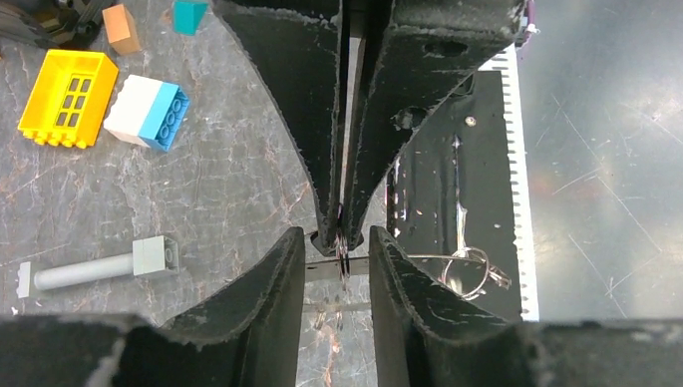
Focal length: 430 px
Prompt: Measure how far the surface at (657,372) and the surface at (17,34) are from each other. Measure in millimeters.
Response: Looks like 623 mm.

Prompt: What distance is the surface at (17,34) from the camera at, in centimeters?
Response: Around 47.7 cm.

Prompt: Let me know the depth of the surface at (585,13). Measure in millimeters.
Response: Estimated at 473 mm.

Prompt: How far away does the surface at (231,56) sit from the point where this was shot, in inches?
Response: I'd estimate 19.0 in.

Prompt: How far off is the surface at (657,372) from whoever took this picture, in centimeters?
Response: The surface at (657,372) sits about 3.2 cm away.

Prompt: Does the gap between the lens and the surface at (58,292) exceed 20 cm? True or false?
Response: true

